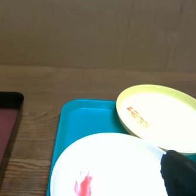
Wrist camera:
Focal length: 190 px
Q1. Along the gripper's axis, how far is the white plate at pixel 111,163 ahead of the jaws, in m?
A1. ~0.138 meters

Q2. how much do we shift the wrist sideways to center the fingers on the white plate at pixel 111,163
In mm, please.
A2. 62 millimeters right

